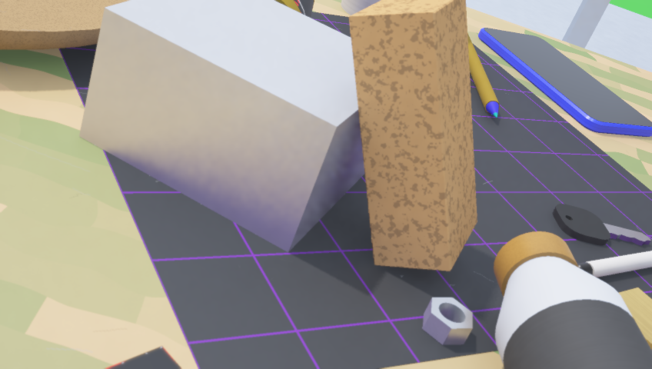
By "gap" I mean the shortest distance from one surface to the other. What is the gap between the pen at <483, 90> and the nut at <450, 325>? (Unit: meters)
0.207 meters
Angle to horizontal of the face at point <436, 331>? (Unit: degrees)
90 deg
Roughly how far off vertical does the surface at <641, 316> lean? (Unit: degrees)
90 deg
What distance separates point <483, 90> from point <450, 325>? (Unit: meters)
0.253 meters
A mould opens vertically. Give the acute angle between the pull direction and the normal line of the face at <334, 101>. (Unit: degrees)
0 deg
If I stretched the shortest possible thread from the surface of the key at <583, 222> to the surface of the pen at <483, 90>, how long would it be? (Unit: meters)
0.088 meters
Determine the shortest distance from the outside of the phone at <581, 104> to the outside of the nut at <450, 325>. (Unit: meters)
0.275 meters
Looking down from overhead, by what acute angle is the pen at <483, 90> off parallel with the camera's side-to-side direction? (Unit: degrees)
90 deg
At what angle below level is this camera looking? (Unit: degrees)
29 deg
